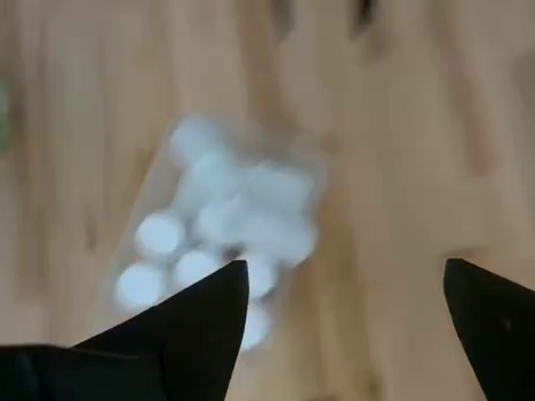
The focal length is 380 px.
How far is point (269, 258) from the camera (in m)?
0.30
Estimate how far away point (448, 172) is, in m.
0.40
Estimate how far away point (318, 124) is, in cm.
39.4
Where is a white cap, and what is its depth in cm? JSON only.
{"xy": [141, 282], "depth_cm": 28.8}
